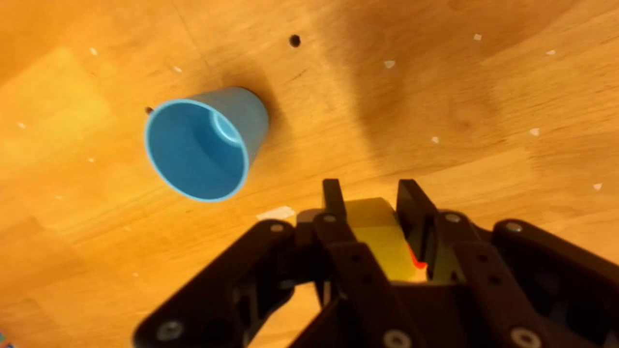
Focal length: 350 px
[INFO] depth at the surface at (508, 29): 24 centimetres
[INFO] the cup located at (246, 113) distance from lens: 26 centimetres
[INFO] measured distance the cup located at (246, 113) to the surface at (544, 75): 21 centimetres
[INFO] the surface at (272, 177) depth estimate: 33 centimetres
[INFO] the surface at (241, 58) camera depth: 29 centimetres
